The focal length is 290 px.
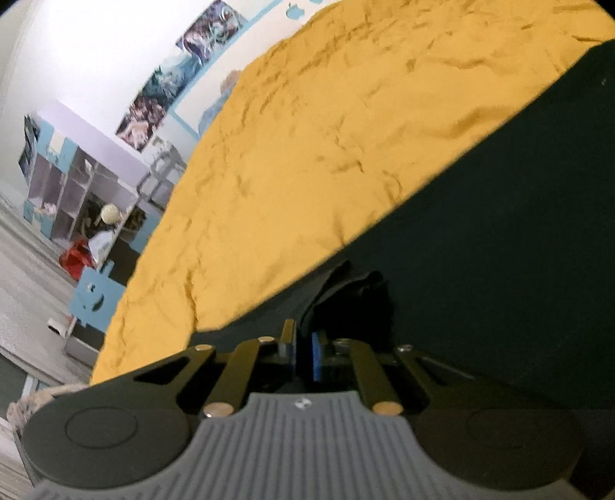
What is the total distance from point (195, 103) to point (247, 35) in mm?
557

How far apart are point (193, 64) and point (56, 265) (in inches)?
84.07

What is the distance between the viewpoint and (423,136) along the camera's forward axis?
0.258 metres

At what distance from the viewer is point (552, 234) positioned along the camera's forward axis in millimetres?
125

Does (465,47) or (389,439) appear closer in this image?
(389,439)

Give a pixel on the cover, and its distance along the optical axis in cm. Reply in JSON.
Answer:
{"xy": [307, 134], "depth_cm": 49.7}

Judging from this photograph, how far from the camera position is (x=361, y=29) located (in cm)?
80.3

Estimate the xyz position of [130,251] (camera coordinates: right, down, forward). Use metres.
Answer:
(-1.377, -0.062, 1.984)

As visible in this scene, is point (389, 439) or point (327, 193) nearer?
point (389, 439)

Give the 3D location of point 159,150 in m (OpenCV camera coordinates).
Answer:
(-1.084, -0.802, 1.839)

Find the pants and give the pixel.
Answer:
(480, 215)

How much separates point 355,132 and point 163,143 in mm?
1927

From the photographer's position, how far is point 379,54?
0.513 meters

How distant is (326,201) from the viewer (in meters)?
0.317

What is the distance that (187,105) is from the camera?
5.262 ft

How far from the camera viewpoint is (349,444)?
0.050 m

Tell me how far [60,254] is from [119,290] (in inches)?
46.11

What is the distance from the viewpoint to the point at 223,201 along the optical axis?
0.642 metres

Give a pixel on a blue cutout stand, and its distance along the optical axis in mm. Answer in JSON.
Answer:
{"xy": [96, 296], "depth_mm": 1553}

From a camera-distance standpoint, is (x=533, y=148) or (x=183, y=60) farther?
(x=183, y=60)
